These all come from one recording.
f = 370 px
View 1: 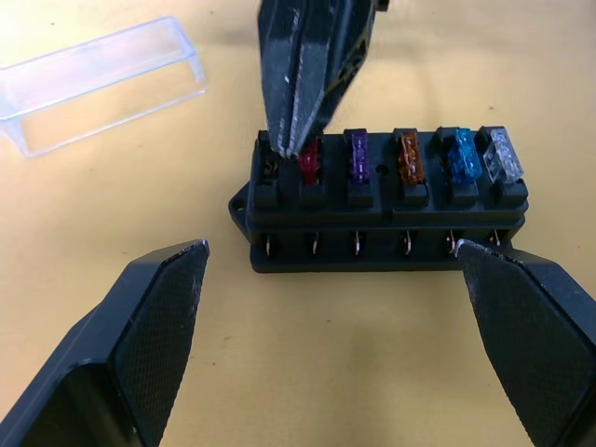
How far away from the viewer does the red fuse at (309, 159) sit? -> The camera sees the red fuse at (309, 159) at a depth of 5 inches.
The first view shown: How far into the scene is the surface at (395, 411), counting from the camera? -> The distance from the camera to the surface at (395, 411) is 4 inches.
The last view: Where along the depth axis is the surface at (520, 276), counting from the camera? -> The surface at (520, 276) sits 3 inches from the camera.
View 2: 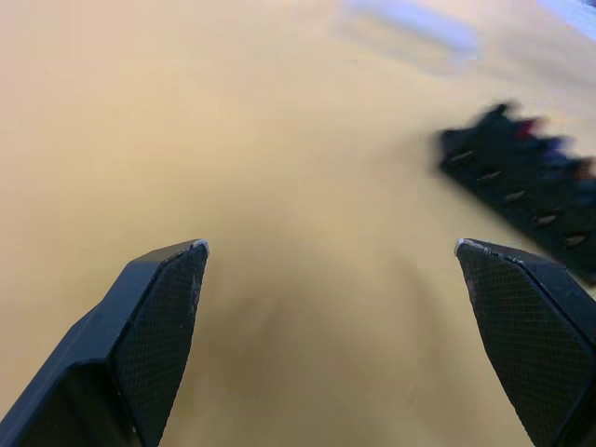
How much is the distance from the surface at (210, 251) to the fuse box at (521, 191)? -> Between the surface at (210, 251) and the fuse box at (521, 191), the distance is 6 inches.
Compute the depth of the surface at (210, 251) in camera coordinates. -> The picture puts the surface at (210, 251) at a depth of 4 inches.
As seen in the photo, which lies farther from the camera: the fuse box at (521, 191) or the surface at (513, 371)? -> Of the fuse box at (521, 191) and the surface at (513, 371), the one farther from the camera is the fuse box at (521, 191).
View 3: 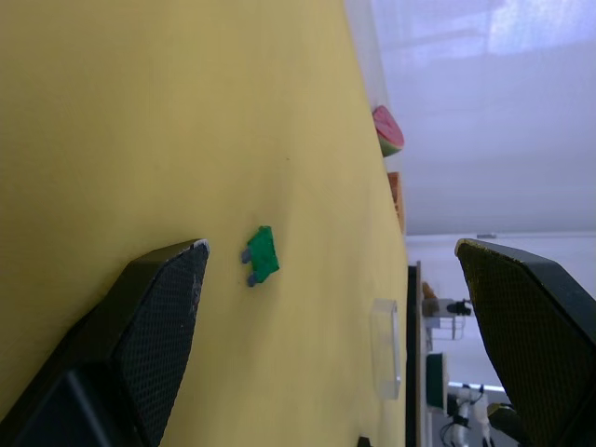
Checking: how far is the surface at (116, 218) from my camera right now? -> The surface at (116, 218) is at a depth of 3 inches.
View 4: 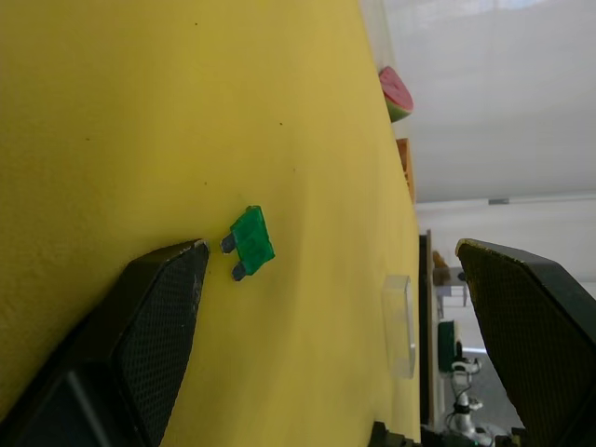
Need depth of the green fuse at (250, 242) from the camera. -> The distance between the lens and the green fuse at (250, 242) is 5 inches.
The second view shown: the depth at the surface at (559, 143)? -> The range from the camera to the surface at (559, 143) is 7 inches.
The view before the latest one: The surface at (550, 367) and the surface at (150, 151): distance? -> Going straight from the surface at (550, 367) to the surface at (150, 151) covers 4 inches.
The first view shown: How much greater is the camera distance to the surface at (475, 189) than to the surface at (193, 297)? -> The offset in depth of the surface at (475, 189) relative to the surface at (193, 297) is 1 inch.
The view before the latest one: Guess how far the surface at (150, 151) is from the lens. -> The depth of the surface at (150, 151) is 3 inches.
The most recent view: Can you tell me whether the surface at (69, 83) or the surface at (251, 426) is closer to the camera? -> For the surface at (69, 83) versus the surface at (251, 426), closer to the camera is the surface at (69, 83).
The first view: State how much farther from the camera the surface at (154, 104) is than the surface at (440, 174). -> The surface at (154, 104) sits deeper in the scene than the surface at (440, 174), by 2 inches.
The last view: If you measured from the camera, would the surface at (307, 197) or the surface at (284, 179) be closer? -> Between the surface at (307, 197) and the surface at (284, 179), the lens is nearest to the surface at (284, 179).
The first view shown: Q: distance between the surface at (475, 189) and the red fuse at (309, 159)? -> distance from the surface at (475, 189) to the red fuse at (309, 159) is roughly 2 inches
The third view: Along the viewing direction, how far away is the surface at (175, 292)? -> The camera is separated from the surface at (175, 292) by 3 inches.
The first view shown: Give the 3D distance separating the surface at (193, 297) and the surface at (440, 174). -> A straight line from the surface at (193, 297) to the surface at (440, 174) would be 4 inches long.
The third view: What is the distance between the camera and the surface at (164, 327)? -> The surface at (164, 327) has a depth from the camera of 3 inches.
